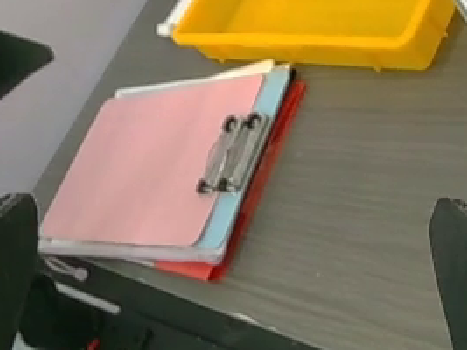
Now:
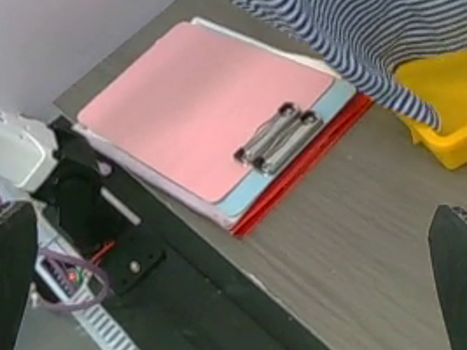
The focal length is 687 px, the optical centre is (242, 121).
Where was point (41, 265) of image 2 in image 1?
out of view
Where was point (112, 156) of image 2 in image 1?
[80, 253]
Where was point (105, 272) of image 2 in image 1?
out of view
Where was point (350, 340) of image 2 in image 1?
[358, 338]
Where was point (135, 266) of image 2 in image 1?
out of view
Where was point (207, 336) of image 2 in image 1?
out of view
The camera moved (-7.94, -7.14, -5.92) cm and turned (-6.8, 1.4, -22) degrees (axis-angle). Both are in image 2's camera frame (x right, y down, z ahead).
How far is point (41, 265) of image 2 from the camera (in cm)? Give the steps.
In image 1: out of view, so can't triangulate
Depth ≈ 83.0 cm
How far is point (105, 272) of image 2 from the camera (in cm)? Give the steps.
In image 1: out of view, so can't triangulate
Depth ≈ 77.2 cm
